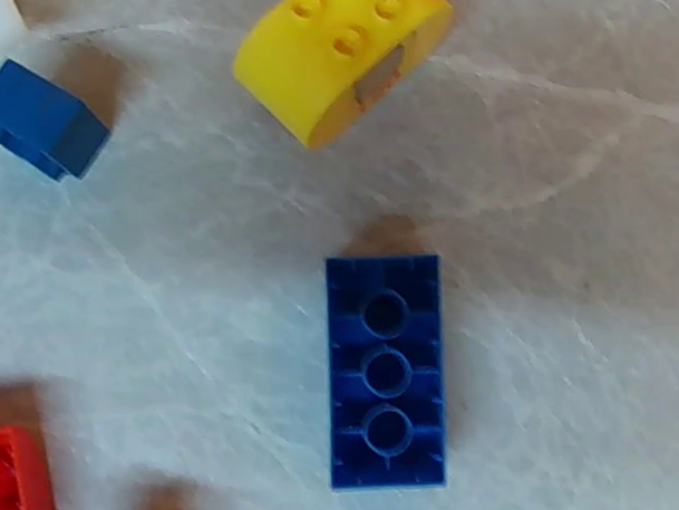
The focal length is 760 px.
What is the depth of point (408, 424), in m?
0.20
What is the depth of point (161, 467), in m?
0.23
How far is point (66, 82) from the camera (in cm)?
25.1
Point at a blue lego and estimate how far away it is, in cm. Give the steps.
Location: (386, 329)
Opposite edges: (383, 258), (388, 485)
Span in the image = sqrt((388 - 383)^2 + (485 - 258)^2) = 227 px
Real span ≈ 6.4 cm
Distance = focal length * real span / span in the image = 760 * 6.4 / 227 = 21.4 cm
